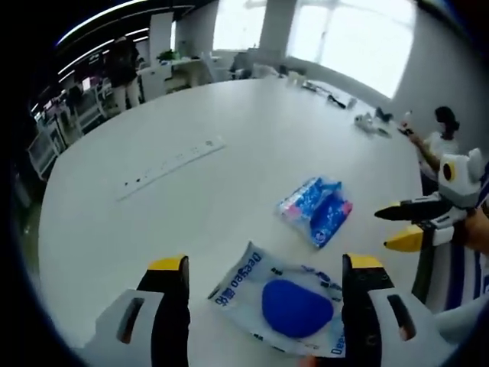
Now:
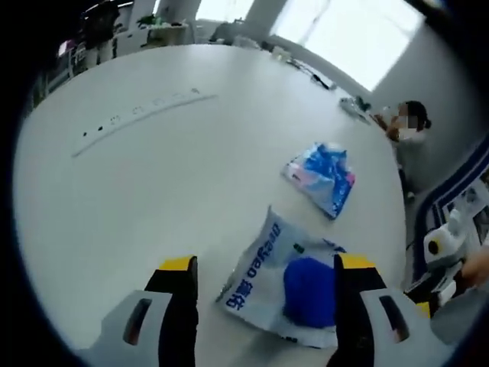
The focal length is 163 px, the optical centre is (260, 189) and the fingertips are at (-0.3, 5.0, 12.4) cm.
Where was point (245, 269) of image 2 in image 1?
[229, 281]
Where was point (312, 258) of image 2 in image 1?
[288, 281]
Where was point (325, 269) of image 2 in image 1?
[299, 289]
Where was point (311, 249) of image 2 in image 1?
[290, 272]
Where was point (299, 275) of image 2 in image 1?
[274, 292]
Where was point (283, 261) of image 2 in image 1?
[262, 280]
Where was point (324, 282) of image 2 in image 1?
[299, 300]
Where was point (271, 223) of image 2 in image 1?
[251, 252]
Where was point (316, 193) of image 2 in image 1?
[304, 226]
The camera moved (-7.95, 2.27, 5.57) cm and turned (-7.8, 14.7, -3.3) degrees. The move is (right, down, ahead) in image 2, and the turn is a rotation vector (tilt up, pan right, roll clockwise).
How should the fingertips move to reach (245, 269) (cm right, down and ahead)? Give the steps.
Match in image 1: (229, 281)
Lens distortion: too large to triangulate
Estimated depth ≈ 12.3 cm
Right of the camera ≈ -1.2 cm
Down from the camera ≈ 6.7 cm
From the fingertips = (right, down, depth) − fingertips = (-1.2, 6.7, 12.3) − (-0.3, 5.0, 12.4) = (-0.9, 1.7, -0.1) cm
Between the fingers? maybe
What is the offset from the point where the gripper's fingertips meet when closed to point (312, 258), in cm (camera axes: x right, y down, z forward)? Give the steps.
Match in image 1: (288, 281)
Lens distortion: large, but it has little effect on this depth
Without the rotation = (288, 281) rotated by (7.8, -14.7, 3.3) degrees = (241, 253)
Shift in x = 241 − 312 = -71 px
Pixels from centre = 241 − 260 = -19 px
Depth = (focal length × move right − pixels from centre × move ahead) ÷ shift = (163 × (-7.95) − (-19) × 5.57) ÷ (-71) = (-1295.85 − (-105.83)) ÷ (-71) = -1190.02 ÷ (-71) = 16.8 cm
Right of the camera ≈ 6.1 cm
Down from the camera ≈ 8.0 cm
From the fingertips = (right, down, depth) − fingertips = (6.1, 8.0, 16.8) − (-0.3, 5.0, 12.4) = (6.4, 3.0, 4.4) cm
Between the fingers? no
